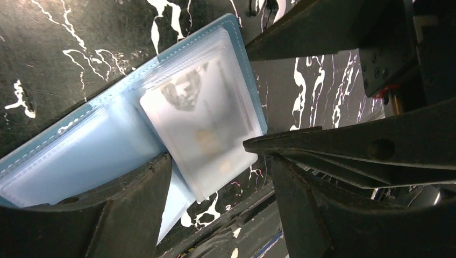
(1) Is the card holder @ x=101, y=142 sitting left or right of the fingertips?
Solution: Left
